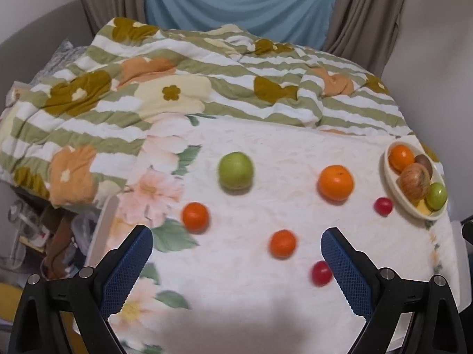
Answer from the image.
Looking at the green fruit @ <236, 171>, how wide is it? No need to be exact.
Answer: 5 cm
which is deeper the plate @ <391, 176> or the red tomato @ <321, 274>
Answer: the plate
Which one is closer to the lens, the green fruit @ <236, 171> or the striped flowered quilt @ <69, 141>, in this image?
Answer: the green fruit
